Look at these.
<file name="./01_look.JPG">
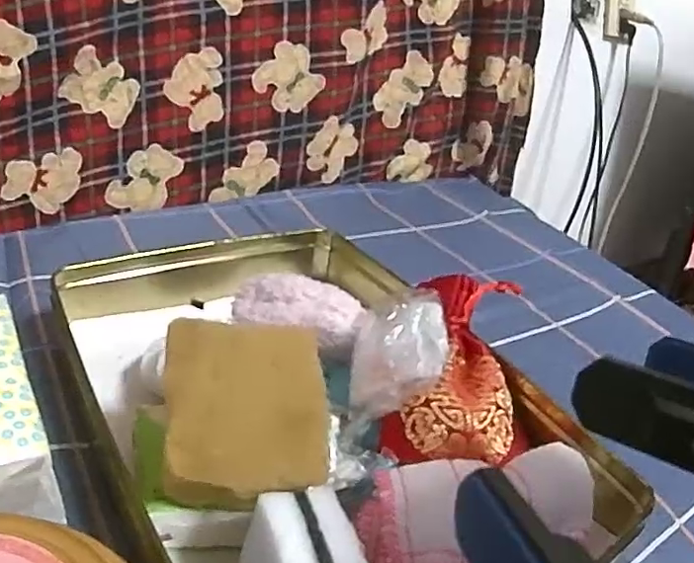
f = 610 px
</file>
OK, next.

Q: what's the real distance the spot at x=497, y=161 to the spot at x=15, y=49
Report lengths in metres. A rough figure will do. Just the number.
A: 0.57
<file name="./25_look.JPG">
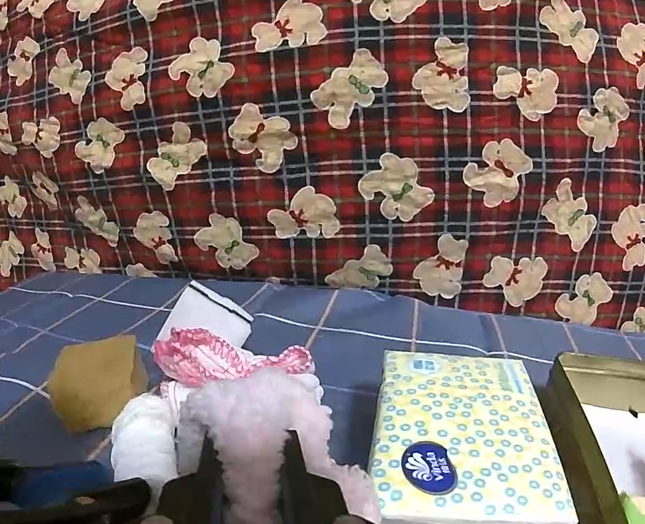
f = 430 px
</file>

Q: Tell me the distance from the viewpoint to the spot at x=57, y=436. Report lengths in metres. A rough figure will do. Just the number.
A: 0.22
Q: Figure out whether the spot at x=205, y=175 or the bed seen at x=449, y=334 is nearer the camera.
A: bed seen at x=449, y=334
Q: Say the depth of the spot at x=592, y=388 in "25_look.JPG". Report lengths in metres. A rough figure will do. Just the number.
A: 0.26
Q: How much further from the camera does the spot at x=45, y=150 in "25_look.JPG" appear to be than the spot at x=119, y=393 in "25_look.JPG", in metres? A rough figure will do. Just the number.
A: 0.25
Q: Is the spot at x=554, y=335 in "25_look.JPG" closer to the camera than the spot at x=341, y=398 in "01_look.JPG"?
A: No.
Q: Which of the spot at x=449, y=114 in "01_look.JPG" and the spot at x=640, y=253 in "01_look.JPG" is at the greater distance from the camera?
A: spot at x=640, y=253 in "01_look.JPG"
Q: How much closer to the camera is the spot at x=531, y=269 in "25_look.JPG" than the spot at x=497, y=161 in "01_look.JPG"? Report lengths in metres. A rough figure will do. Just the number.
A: 0.30
